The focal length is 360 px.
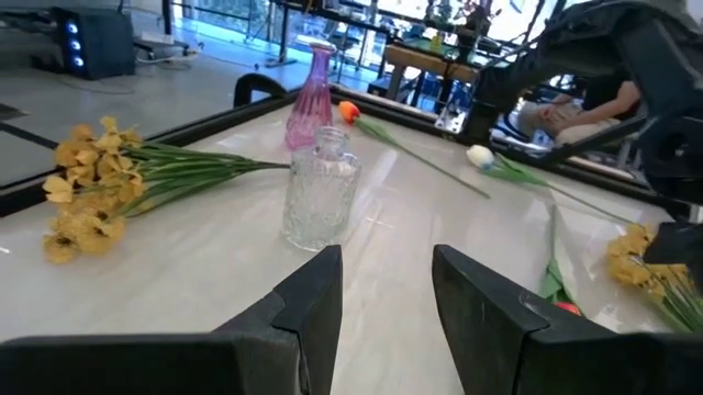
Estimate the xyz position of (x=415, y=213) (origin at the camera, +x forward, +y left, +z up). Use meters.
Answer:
(0.437, -0.075, -0.014)

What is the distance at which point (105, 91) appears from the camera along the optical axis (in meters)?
2.623

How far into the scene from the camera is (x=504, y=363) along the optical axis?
6.5cm

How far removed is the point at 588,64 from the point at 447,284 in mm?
385

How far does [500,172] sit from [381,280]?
1.267 ft

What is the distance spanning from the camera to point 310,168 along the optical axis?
0.979ft

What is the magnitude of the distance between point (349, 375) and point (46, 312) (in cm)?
19.9

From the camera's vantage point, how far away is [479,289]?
75 mm

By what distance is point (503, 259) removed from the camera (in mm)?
391

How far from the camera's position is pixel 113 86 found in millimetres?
2742

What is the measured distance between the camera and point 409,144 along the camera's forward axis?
2.140 ft

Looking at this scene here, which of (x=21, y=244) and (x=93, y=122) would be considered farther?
(x=93, y=122)

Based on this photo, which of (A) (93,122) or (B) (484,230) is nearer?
(B) (484,230)

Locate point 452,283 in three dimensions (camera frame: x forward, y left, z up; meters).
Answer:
(0.089, -0.025, -0.021)

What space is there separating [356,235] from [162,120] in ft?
8.138

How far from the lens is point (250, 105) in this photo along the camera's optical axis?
0.598 m

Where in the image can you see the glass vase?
[319, 188]

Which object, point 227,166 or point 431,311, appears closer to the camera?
point 431,311
